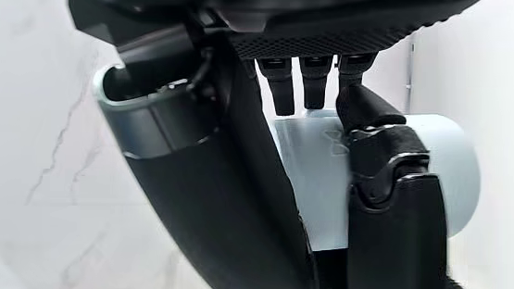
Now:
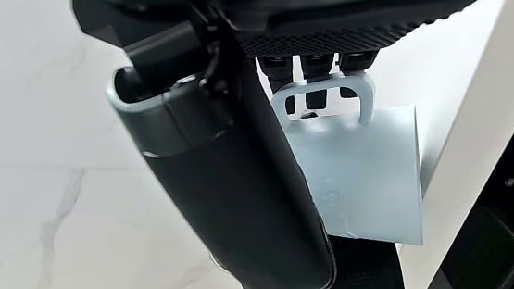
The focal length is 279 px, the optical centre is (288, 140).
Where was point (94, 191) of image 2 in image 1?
hidden
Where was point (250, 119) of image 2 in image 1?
on the gripper
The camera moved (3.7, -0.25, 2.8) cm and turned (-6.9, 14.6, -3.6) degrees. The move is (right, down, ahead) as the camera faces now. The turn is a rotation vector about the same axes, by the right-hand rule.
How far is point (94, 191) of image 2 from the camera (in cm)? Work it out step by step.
Match in image 1: hidden, so can't triangulate
Depth ≈ 40.9 cm
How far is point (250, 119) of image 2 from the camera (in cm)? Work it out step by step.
Match in image 1: it moves with the camera, so can't triangulate
Depth ≈ 6.1 cm
